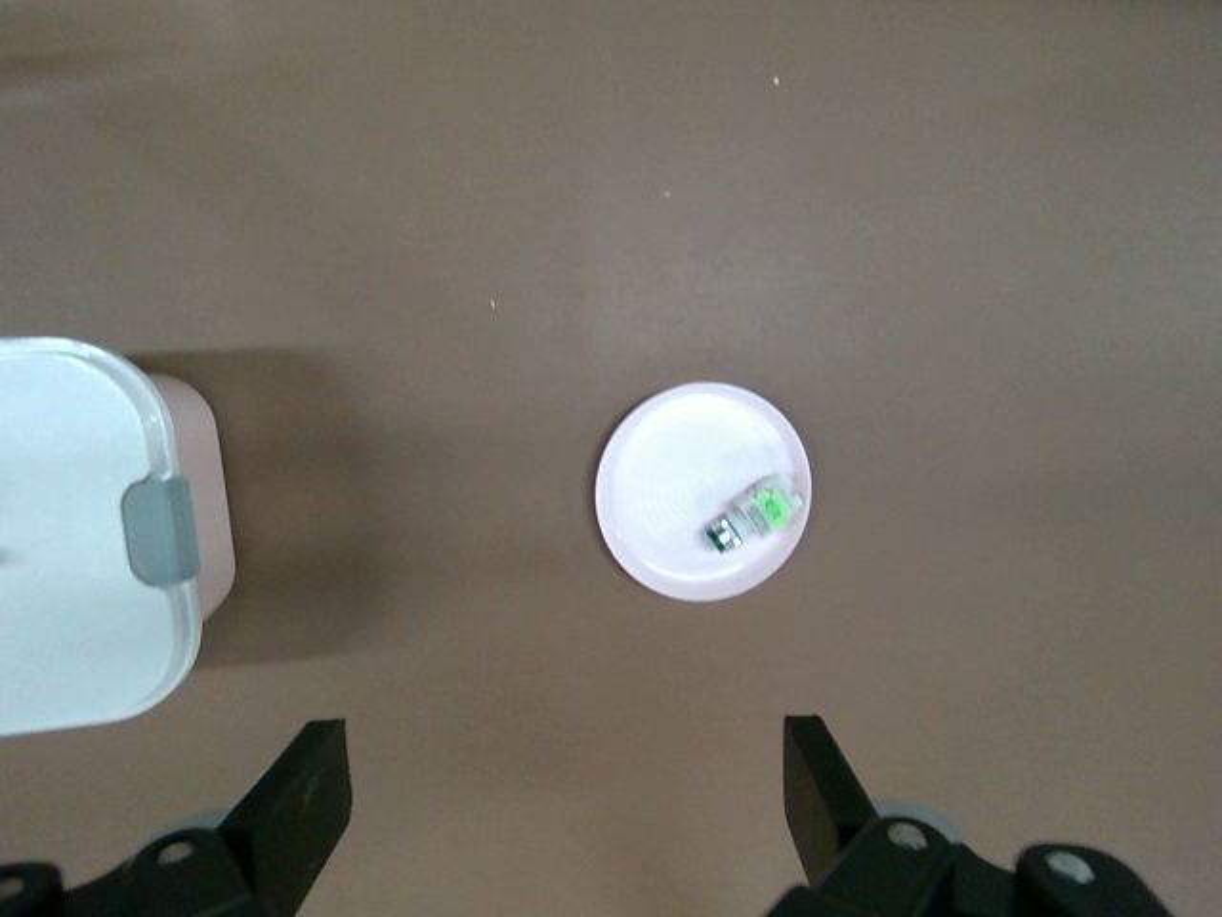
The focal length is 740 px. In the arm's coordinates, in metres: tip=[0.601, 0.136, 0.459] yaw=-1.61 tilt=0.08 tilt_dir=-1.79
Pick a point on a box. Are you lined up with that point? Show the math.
Box: pixel (77, 575)
Where the gripper would land: (551, 461)
Error right in the picture ≈ -0.288 m
Error up in the picture ≈ -0.044 m
Picture right, in the arm's axes = (cos(yaw), sin(yaw)) = (cos(-1.61), sin(-1.61)) = (-0.039, -0.999)
Picture up, in the arm's axes = (-sin(yaw), cos(yaw)) = (0.999, -0.039)
Move = error right × picture right + error up × picture up = -0.288 × (-0.039, -0.999) + (-0.044) × (0.999, -0.039) = (-0.033, 0.289) m
Goal = tip + move = (0.601, 0.136) + (-0.033, 0.289) = (0.568, 0.425) m
Distance to move = √((-0.033)² + 0.289²) = 0.291 m
Lined up (within 0.02 m)? 0.291 ≥ 0.02, so no
